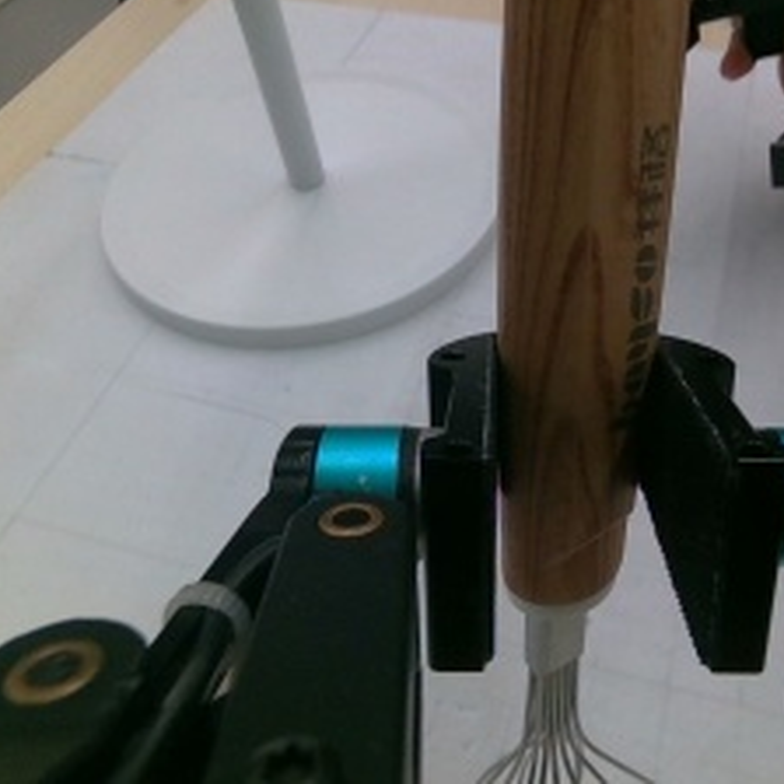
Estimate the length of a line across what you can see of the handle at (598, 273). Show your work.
Actual span ~ 1.9 cm
Endpoints: (498, 270), (662, 276)
Apparent span = sqrt((662 - 498)**2 + (276 - 270)**2) = 164 px
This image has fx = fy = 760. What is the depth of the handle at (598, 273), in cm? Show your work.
Depth = focal length * actual span / apparent span = 760 * 1.9 / 164 = 8.8 cm
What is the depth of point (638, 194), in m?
0.082
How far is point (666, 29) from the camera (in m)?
0.075
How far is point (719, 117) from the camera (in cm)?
44.2
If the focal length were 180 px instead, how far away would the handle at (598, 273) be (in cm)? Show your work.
Depth = focal length * actual span / apparent span = 180 * 1.9 / 164 = 2.1 cm
